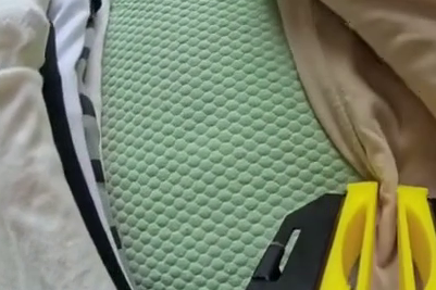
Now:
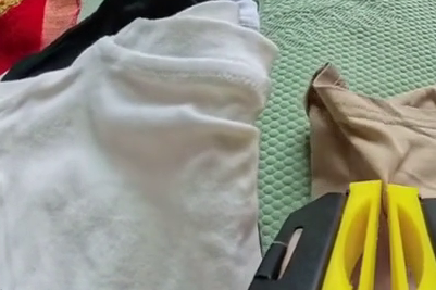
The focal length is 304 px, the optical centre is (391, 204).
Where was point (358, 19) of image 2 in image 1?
out of view
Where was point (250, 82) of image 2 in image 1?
[13, 22]
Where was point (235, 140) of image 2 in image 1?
[7, 92]
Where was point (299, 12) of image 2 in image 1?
out of view
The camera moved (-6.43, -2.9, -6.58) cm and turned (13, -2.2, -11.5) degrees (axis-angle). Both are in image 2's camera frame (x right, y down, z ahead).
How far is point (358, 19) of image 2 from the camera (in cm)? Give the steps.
In image 1: out of view, so can't triangulate
Depth ≈ 32.7 cm
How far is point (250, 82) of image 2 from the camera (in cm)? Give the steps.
In image 1: (13, 22)
Lens distortion: too large to triangulate
Depth ≈ 13.4 cm
